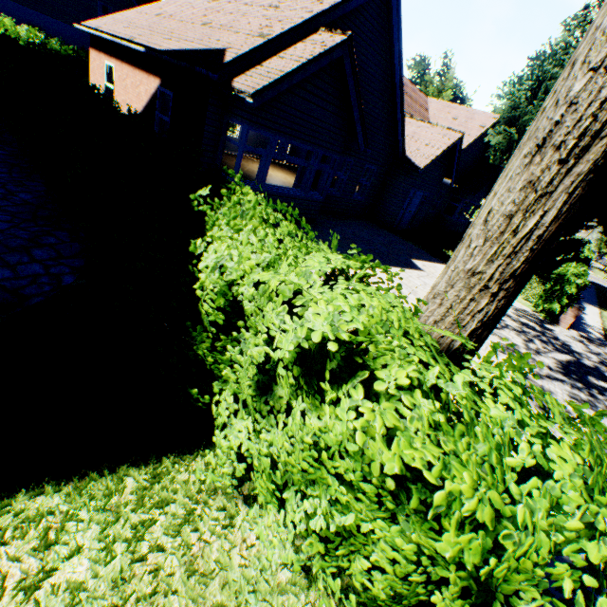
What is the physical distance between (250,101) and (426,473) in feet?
26.5

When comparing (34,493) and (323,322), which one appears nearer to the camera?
(323,322)

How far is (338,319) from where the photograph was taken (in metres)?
1.61

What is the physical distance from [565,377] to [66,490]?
33.2 ft

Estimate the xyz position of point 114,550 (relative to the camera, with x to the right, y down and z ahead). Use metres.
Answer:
(-1.40, 1.83, 2.25)

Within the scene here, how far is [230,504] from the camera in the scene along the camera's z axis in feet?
9.11

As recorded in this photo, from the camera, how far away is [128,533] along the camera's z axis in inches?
93.2

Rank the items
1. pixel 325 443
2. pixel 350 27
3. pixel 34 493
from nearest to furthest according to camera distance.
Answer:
pixel 325 443 < pixel 34 493 < pixel 350 27

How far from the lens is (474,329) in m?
2.31

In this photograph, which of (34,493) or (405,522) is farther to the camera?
(34,493)

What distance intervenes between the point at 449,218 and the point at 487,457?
2540 cm

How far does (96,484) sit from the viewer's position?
2562 millimetres

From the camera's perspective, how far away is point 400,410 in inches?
61.9

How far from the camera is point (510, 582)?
4.19 ft

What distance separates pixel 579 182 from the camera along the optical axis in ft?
5.89

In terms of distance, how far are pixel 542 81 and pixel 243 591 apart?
76.2 ft

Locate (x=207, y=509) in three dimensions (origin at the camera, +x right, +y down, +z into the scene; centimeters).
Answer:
(-85, 182, 268)

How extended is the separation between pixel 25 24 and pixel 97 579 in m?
39.3

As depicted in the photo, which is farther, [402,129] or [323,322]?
[402,129]

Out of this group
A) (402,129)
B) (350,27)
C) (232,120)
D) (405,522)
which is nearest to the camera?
(405,522)

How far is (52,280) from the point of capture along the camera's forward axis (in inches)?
174

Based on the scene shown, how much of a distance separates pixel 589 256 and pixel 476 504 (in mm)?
49109

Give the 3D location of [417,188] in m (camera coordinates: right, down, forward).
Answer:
(6.18, -6.24, 16.42)
